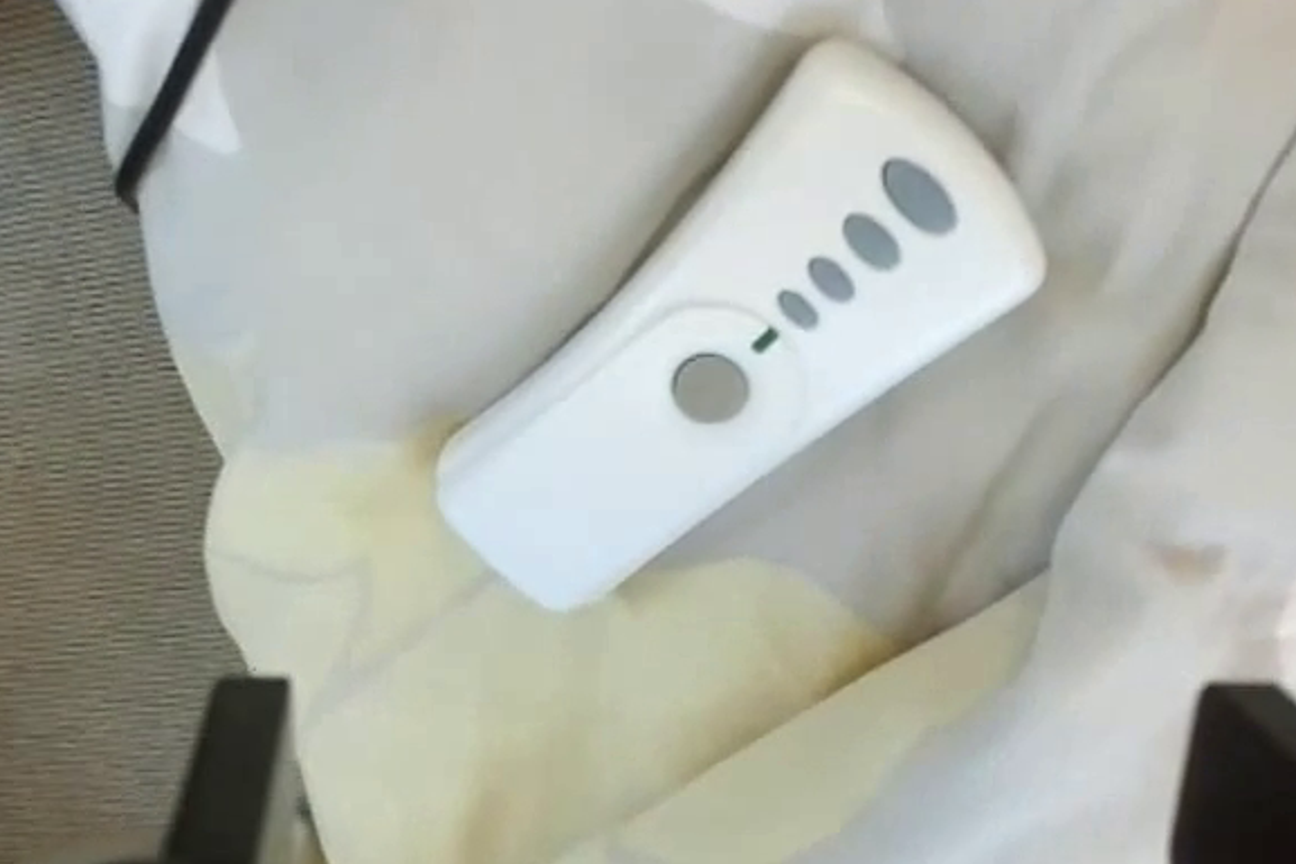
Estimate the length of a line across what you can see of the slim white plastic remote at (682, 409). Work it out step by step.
Real size ≈ 13.1 cm
Opposite edges: (509, 583), (965, 128)
Size in the image = sqrt((965 - 509)^2 + (583 - 128)^2) = 644 px
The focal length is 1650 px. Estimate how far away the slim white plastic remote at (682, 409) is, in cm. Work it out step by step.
Distance = focal length * real size / size in the image = 1650 * 13.1 / 644 = 33.6 cm
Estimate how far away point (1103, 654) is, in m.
0.320
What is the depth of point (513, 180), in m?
0.324
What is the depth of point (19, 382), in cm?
115.9
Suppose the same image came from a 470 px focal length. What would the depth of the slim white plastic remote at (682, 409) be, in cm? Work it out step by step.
Distance = focal length * real size / size in the image = 470 * 13.1 / 644 = 9.6 cm
